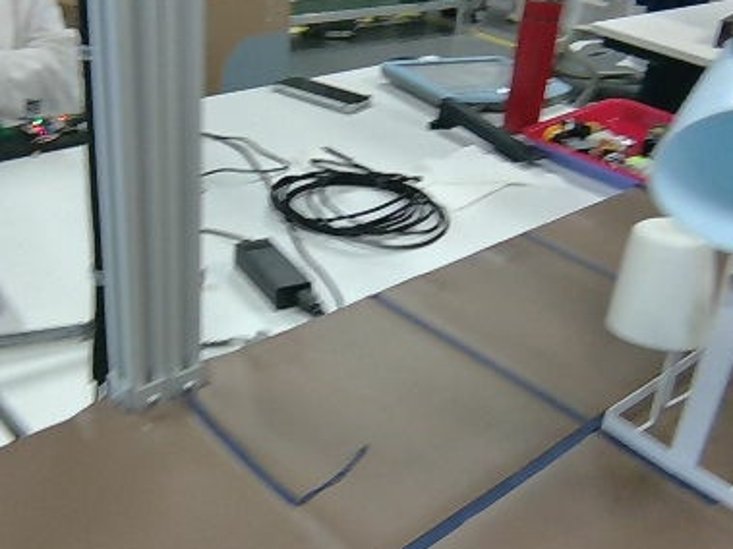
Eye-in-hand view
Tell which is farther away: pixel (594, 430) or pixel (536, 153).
Pixel (536, 153).
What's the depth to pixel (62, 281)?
89.5 cm.
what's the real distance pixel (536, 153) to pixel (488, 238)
27.7 cm.
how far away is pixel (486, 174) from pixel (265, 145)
30.5 cm.
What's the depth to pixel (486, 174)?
122.8 cm.
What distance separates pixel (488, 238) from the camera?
107.8 cm.
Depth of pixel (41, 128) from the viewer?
116.9 cm.
